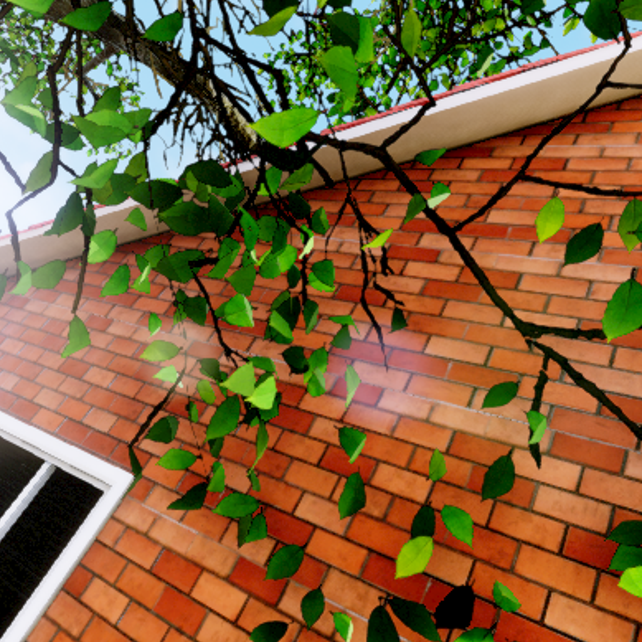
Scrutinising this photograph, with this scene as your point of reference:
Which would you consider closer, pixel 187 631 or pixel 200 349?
pixel 187 631

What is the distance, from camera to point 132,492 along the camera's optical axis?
2531 mm

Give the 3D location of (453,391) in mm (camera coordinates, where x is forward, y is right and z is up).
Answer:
(2497, 596, -337)

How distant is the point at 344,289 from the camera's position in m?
3.15

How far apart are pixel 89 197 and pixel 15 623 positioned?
1986mm

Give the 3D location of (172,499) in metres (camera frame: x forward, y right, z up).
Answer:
(2.45, -0.73, -0.87)

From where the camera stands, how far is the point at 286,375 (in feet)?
9.23

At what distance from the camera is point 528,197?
10.8 ft

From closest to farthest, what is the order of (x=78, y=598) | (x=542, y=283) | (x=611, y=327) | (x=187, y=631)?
(x=611, y=327) → (x=187, y=631) → (x=78, y=598) → (x=542, y=283)

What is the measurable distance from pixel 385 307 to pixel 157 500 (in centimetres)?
157

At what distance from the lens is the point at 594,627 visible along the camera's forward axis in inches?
69.1

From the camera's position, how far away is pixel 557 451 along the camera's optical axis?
2.20 meters

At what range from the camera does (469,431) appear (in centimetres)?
234

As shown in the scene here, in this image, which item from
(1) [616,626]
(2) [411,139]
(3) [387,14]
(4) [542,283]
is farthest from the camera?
(3) [387,14]

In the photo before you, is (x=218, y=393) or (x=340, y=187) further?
(x=340, y=187)

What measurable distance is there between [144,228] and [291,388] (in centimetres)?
113

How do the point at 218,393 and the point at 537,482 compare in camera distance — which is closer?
the point at 537,482

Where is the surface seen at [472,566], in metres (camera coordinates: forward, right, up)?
(1.96, 0.55, -0.92)

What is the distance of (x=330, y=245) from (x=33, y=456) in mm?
2315

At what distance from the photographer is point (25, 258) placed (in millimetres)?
4185

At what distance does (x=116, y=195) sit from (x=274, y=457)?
1373mm

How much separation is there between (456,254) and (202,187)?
1728 mm

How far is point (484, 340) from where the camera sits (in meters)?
2.65
